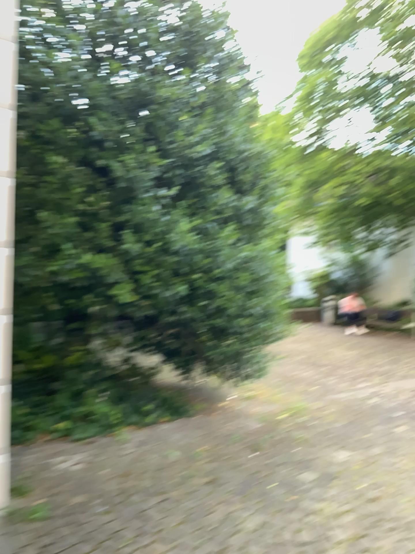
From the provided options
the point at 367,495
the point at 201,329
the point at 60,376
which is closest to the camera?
the point at 367,495

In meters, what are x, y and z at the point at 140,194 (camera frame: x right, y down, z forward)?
(-0.48, -0.55, 3.37)

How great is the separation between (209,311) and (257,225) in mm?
940

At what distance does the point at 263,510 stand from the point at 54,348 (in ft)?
8.10

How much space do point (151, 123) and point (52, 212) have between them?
98 centimetres

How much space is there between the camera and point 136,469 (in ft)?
10.3

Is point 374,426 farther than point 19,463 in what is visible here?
Yes

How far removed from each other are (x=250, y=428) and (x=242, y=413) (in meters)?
0.45

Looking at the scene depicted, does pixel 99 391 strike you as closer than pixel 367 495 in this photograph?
No

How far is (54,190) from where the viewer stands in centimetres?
339

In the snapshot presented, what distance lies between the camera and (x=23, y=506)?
8.42 feet

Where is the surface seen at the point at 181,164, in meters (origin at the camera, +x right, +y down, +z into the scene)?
(-0.20, -0.86, 3.76)

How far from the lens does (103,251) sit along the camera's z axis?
3.45 meters

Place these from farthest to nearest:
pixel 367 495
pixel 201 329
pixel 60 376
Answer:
1. pixel 60 376
2. pixel 201 329
3. pixel 367 495

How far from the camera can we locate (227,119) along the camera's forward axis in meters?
3.79

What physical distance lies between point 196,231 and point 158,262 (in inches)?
18.3

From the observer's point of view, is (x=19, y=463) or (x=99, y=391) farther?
(x=99, y=391)

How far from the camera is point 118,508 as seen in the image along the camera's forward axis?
8.53ft

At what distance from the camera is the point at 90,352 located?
448 centimetres

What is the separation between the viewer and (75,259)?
11.1 ft

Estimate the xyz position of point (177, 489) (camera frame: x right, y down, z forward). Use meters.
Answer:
(-0.18, 1.36, 2.88)

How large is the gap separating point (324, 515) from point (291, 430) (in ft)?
4.94

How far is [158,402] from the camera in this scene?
179 inches
